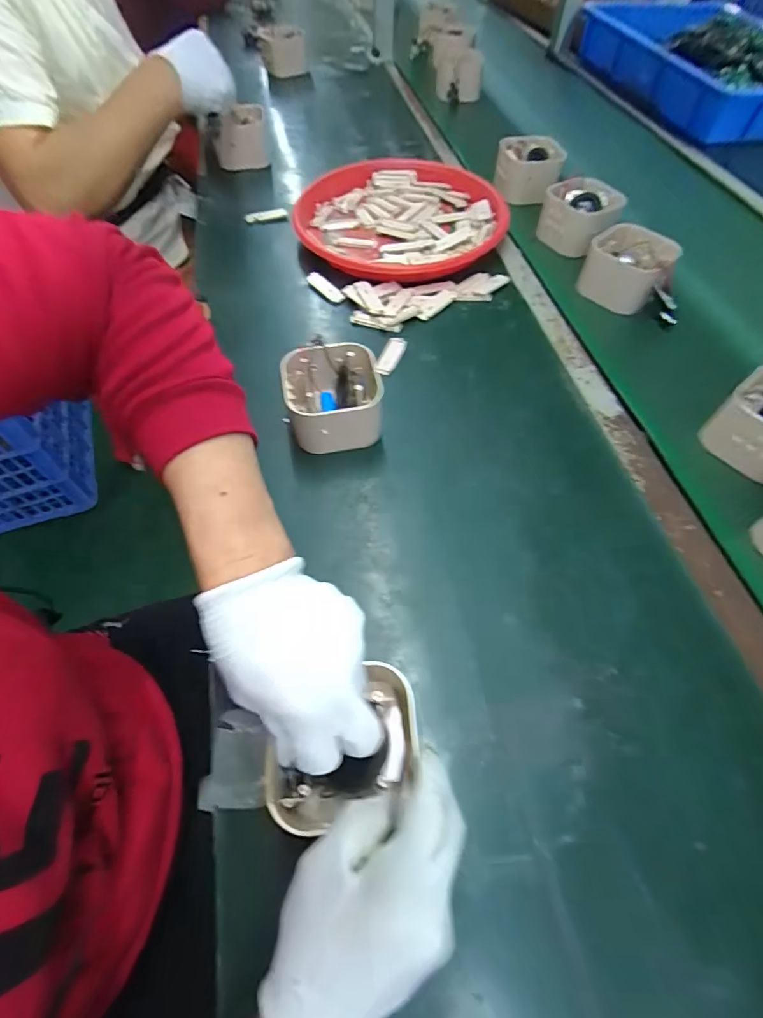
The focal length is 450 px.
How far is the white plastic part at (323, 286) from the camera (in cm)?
57.9
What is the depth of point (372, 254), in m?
0.63
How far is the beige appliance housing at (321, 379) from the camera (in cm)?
44.2
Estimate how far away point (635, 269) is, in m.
0.53
